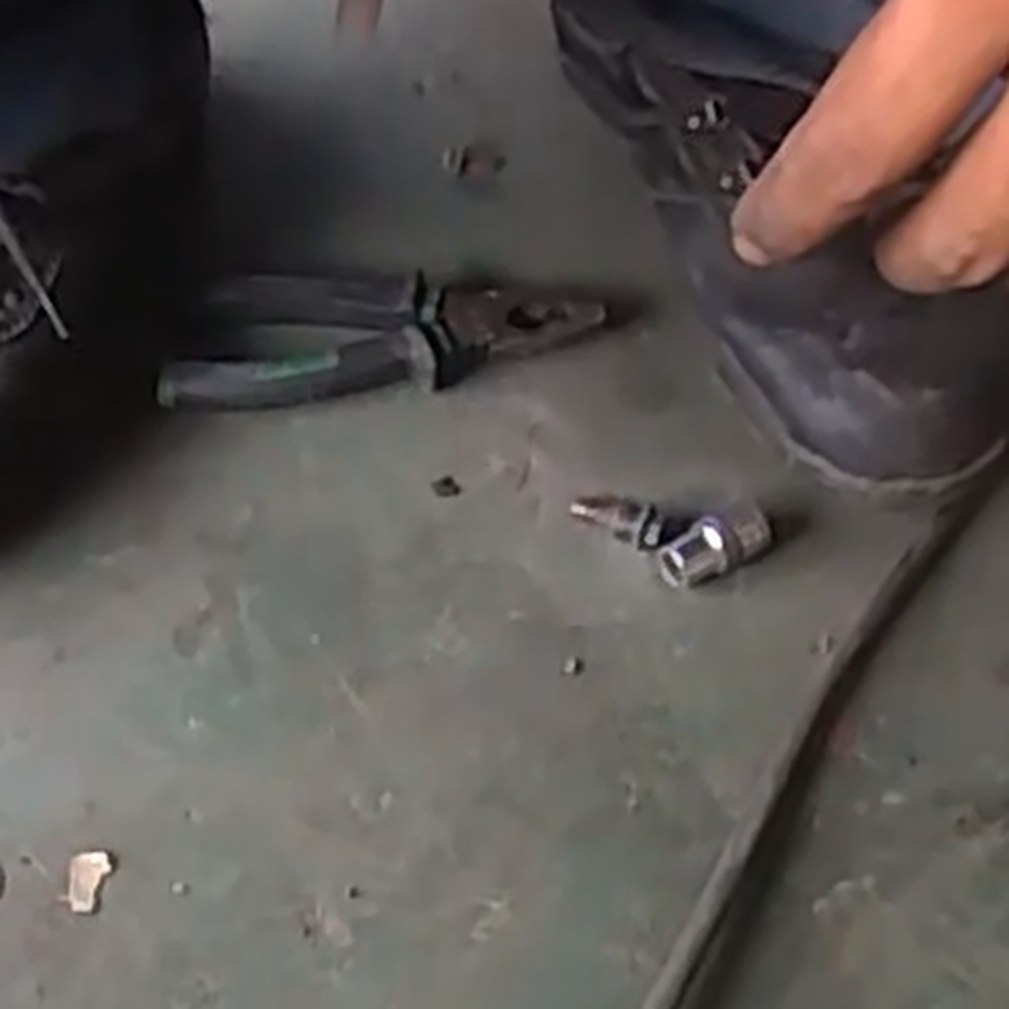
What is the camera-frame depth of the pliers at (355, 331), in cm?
62.8
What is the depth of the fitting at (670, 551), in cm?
59.5
